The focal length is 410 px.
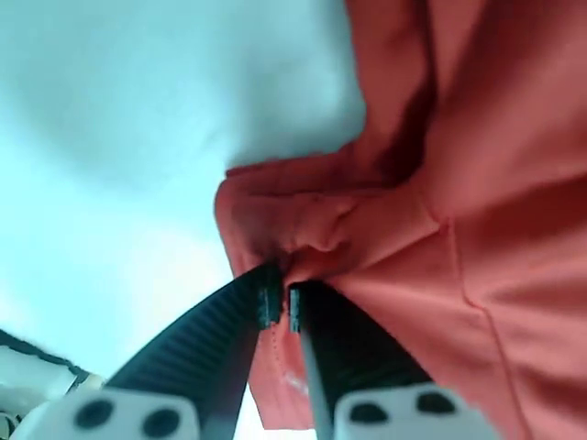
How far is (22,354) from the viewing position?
20.0 centimetres

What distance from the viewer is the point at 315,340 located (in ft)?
0.328

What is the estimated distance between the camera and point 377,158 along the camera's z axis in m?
0.097

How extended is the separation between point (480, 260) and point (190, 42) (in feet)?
0.280

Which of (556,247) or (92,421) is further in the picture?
(556,247)

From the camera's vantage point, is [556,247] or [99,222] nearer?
[556,247]

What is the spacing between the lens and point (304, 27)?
0.085 metres

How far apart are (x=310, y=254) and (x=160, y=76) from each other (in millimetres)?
60

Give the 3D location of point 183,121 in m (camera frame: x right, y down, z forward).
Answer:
(-0.030, -0.025, 0.105)

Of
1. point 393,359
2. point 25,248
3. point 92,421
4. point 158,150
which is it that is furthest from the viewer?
point 25,248

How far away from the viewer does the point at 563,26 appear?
73 millimetres

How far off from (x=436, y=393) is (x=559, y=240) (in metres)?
0.046

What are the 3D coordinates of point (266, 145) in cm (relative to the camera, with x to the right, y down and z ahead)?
(-0.9, -1.9, 10.4)

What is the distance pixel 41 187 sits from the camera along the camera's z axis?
0.131 metres

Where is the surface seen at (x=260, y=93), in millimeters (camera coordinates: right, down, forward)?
(-10, -29, 96)

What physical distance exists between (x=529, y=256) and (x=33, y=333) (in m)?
0.204

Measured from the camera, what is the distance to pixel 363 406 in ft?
0.250

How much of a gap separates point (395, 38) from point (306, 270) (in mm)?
65

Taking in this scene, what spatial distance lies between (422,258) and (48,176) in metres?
0.114

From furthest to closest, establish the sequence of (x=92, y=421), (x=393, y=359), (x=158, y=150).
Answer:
(x=158, y=150)
(x=393, y=359)
(x=92, y=421)

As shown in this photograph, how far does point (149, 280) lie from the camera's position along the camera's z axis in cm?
14.7

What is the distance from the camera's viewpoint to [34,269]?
159 millimetres

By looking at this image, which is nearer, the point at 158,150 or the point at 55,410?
the point at 55,410
